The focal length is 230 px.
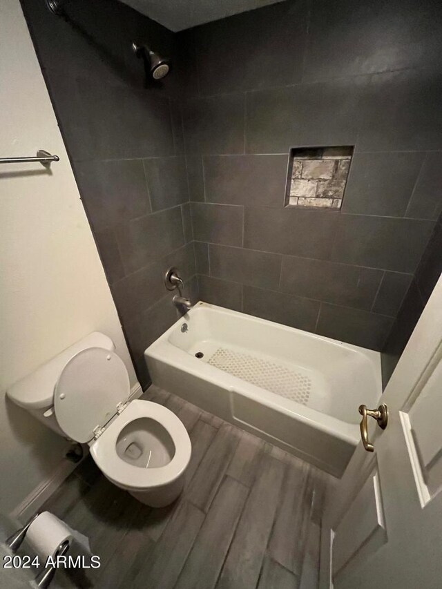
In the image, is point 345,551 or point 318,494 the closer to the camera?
point 345,551

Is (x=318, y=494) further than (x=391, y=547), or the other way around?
(x=318, y=494)

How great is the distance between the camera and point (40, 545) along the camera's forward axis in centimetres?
65

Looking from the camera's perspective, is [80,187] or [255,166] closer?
[80,187]

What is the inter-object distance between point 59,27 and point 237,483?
83.6 inches

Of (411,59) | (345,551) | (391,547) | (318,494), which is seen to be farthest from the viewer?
(318,494)

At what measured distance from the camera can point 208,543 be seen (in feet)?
3.47

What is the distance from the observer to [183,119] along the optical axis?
1464 millimetres

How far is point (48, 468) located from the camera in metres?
1.20

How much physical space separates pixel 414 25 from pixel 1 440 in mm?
2381

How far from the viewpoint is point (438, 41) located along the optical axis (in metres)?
0.92

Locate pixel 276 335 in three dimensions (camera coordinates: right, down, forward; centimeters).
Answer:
(44, 33, 187)

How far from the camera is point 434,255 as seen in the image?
110 centimetres

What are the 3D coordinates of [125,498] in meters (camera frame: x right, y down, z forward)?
(-0.50, 1.06, 1.22)

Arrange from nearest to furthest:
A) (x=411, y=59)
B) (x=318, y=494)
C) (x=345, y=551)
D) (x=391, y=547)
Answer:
(x=391, y=547)
(x=345, y=551)
(x=411, y=59)
(x=318, y=494)

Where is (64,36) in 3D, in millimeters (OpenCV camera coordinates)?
(-580, -958, 865)

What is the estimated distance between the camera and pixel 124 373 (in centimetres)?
124

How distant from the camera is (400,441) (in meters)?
0.53

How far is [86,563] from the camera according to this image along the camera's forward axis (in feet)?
3.28

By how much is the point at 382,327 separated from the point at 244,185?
1.27 metres

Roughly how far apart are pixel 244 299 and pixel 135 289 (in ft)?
2.85

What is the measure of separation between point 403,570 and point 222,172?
172cm

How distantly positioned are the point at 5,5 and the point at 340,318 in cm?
204
